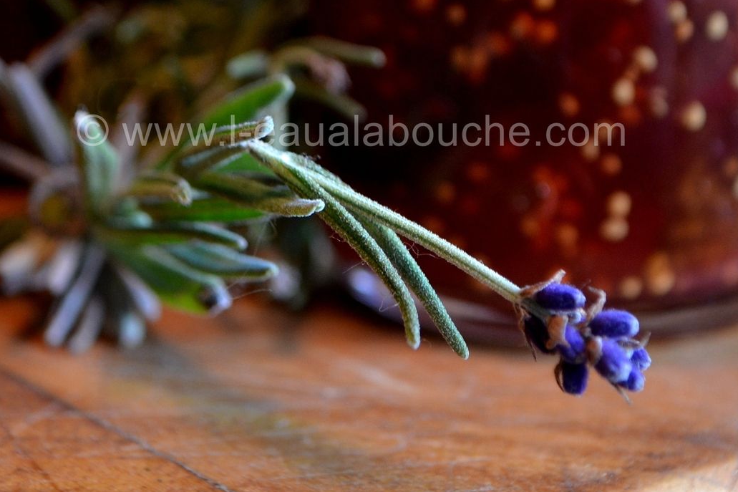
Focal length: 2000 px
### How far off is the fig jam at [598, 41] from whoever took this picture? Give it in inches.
10.8 in

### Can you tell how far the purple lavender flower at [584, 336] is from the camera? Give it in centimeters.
23.7 cm

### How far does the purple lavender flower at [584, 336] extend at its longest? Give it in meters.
0.018 m

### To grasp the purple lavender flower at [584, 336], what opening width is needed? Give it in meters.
0.011 m

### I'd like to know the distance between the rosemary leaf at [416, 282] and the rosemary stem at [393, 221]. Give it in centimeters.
0.8 cm

